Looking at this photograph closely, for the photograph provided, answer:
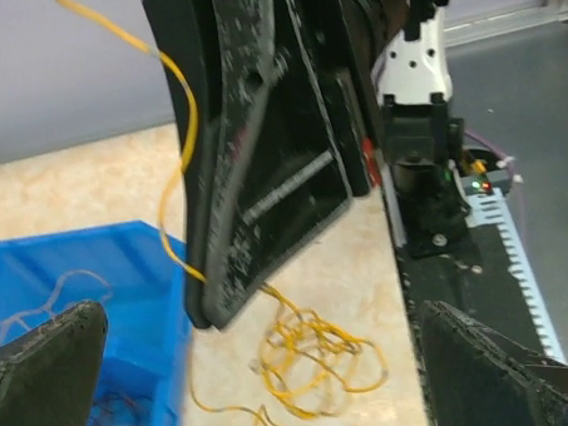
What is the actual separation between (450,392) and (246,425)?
463mm

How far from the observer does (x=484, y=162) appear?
0.669m

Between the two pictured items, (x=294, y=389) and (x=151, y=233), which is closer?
(x=294, y=389)

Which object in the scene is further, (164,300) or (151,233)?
(164,300)

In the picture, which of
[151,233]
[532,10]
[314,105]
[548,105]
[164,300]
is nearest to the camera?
[314,105]

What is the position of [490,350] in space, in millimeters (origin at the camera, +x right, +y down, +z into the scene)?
(42, 28, 110)

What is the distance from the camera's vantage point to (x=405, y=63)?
0.534 metres

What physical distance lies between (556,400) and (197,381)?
1.790 ft

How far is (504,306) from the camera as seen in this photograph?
555mm

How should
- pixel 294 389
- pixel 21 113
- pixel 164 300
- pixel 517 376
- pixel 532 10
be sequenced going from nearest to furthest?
pixel 517 376
pixel 294 389
pixel 164 300
pixel 532 10
pixel 21 113

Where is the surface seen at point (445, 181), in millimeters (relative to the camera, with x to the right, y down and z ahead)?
(179, -35, 615)

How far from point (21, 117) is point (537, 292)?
0.840 m

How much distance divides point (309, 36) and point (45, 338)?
14.0 centimetres

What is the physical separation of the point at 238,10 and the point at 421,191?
477 mm

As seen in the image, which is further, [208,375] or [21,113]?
[21,113]

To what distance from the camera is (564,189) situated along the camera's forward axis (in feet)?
2.055

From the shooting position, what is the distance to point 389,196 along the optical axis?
0.675m

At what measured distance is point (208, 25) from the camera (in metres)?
0.190

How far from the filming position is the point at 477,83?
2.510ft

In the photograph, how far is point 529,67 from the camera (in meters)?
0.762

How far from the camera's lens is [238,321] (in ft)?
2.041

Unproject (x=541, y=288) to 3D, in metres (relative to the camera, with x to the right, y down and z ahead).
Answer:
(0.263, 0.078, 0.560)

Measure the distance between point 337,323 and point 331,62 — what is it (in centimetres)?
42.4
